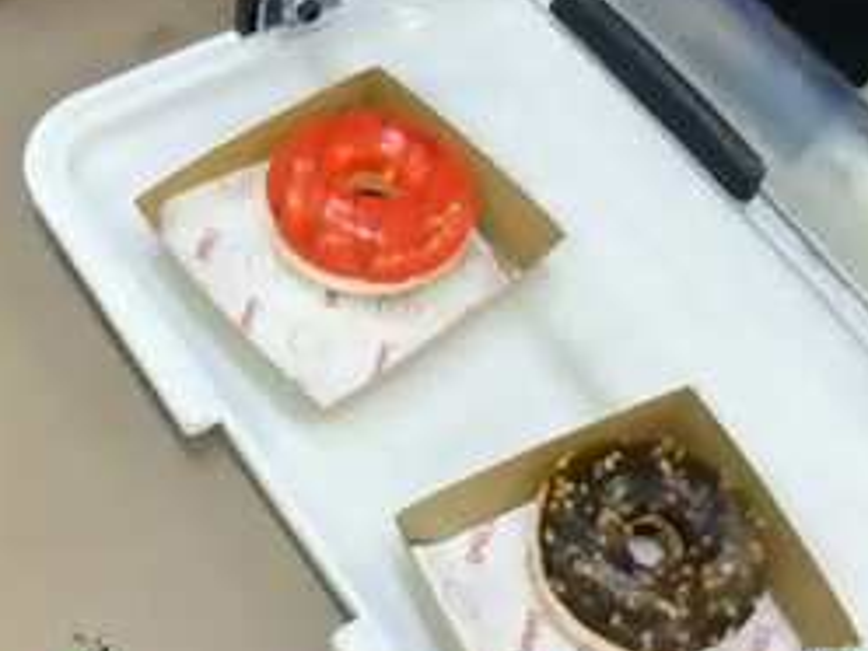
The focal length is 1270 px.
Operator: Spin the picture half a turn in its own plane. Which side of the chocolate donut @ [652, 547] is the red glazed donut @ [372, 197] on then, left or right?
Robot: Right
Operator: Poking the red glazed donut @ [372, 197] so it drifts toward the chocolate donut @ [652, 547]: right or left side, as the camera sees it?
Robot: Left
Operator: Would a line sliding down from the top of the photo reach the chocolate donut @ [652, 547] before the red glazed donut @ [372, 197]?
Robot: No
